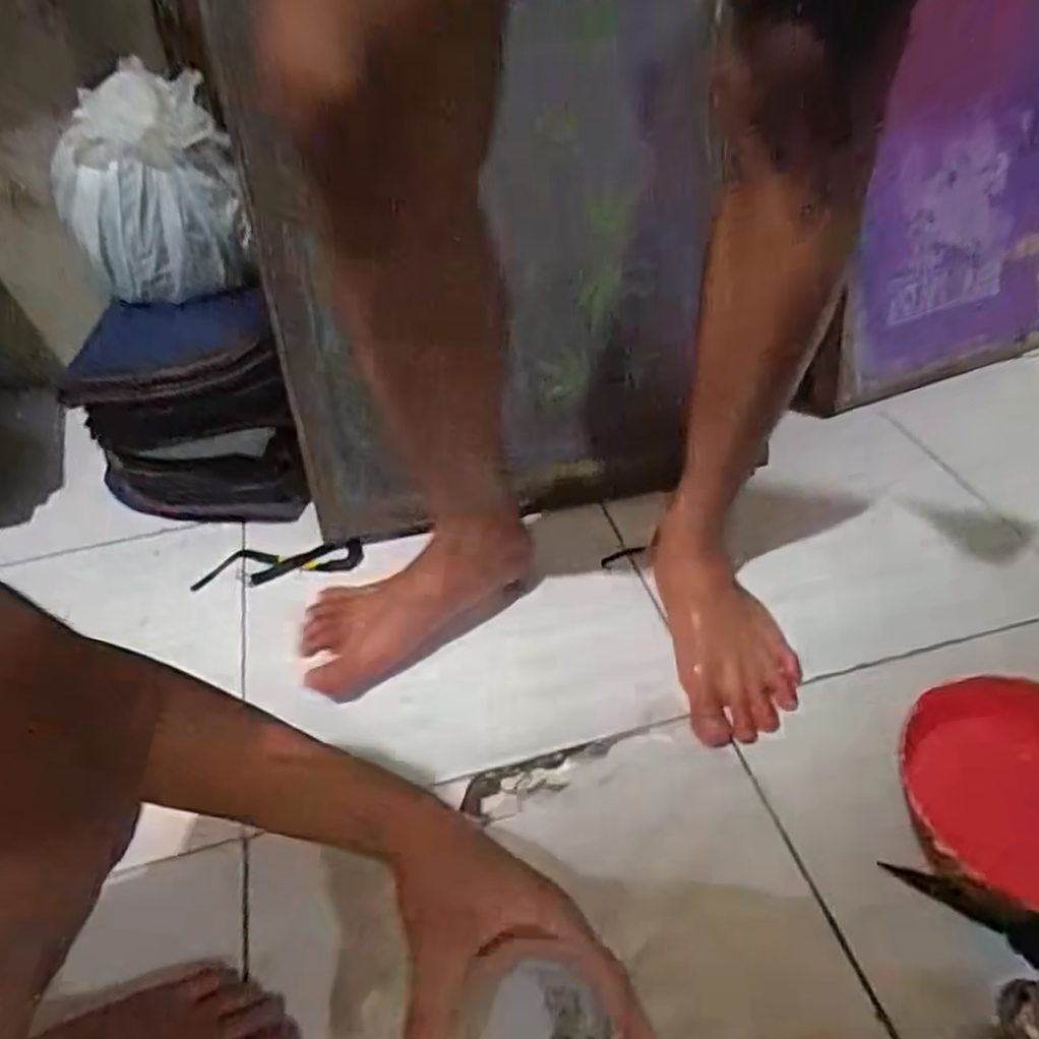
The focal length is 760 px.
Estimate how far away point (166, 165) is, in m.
0.750
